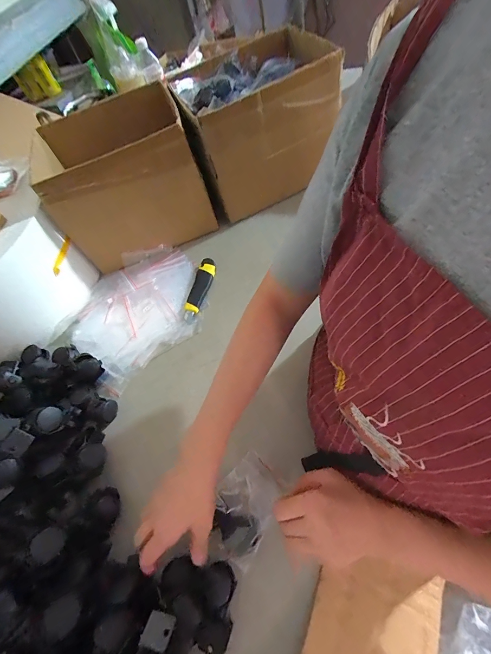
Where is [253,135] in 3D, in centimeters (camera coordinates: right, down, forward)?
(1.6, -38.1, 61.2)

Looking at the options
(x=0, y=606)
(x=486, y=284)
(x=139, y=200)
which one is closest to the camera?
(x=486, y=284)

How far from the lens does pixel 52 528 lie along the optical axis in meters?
0.407

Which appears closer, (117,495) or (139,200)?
(117,495)

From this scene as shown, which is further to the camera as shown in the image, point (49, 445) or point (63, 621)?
point (49, 445)

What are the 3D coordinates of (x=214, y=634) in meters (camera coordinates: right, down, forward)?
(-0.038, 0.376, 0.376)

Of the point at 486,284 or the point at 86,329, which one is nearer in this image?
the point at 486,284

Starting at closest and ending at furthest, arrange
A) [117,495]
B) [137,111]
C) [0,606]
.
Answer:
[0,606], [117,495], [137,111]

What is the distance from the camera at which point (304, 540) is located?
0.348m

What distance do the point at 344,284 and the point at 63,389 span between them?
54.1cm

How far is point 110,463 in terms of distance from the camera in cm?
50.5

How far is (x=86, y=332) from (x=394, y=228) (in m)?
0.642

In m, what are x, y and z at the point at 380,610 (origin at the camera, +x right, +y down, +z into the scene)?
(0.169, 0.354, 0.384)

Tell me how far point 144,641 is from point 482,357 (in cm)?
43.3

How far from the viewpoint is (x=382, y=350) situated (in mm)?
232

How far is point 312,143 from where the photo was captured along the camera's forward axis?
683 mm

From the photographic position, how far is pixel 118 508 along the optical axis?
1.513 ft

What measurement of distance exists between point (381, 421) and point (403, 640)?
0.336 meters

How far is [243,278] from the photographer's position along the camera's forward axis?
672 mm

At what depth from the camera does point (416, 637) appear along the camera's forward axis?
0.380 meters

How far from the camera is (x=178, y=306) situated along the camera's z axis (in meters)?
0.657

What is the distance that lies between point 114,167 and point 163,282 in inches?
9.50

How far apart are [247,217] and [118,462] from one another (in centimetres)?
58.6
